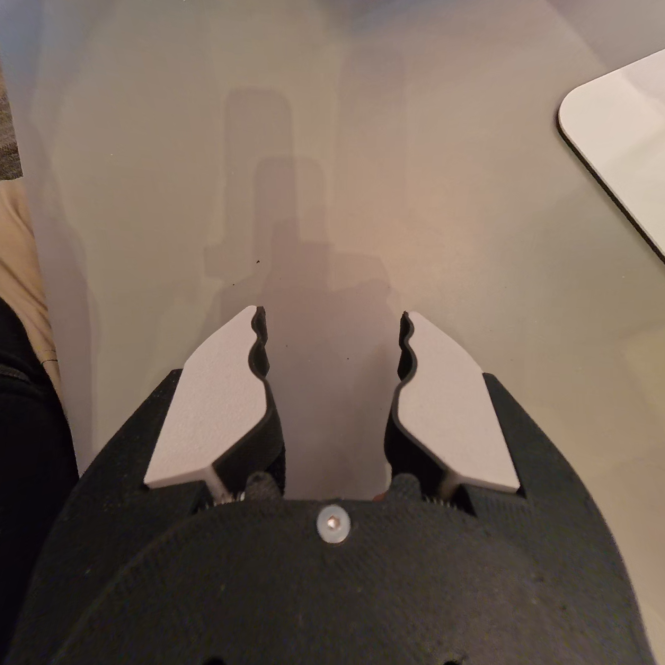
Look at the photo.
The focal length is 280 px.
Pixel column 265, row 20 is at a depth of 232 millimeters.
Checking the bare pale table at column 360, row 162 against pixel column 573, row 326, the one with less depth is pixel column 573, row 326.
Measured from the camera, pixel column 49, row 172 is 213 millimeters away.
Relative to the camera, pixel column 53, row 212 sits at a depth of 205 millimeters.
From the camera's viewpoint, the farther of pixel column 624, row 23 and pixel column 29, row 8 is pixel column 29, row 8.
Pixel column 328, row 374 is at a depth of 168 millimeters.
